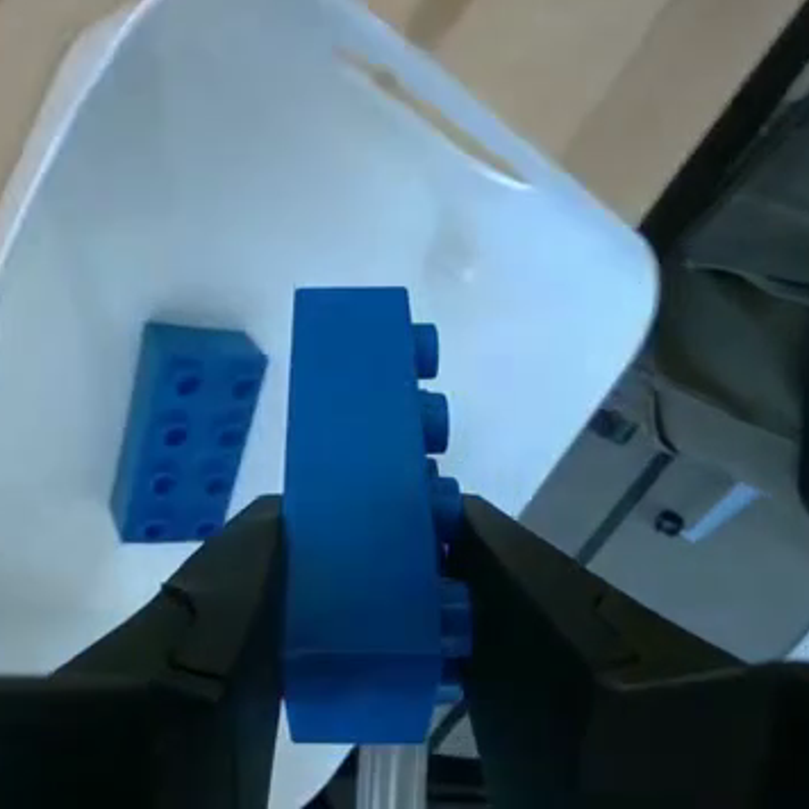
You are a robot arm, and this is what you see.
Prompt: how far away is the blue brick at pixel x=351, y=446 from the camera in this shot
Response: 10.0 cm

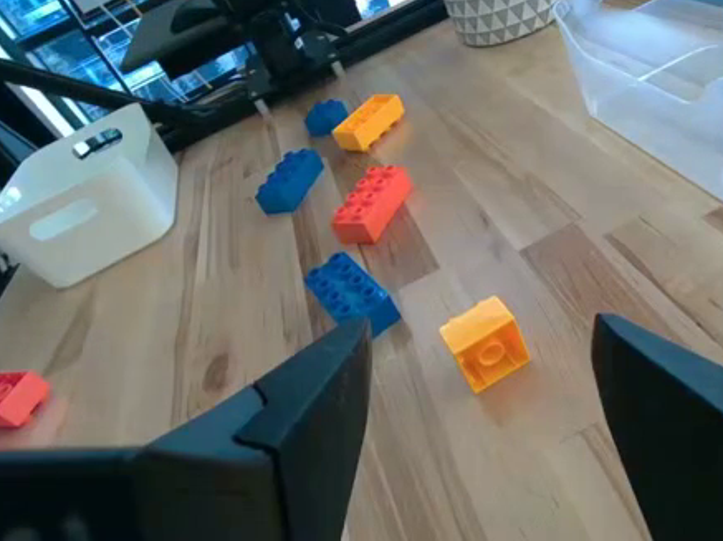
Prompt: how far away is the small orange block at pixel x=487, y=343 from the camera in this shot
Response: 24.4 cm

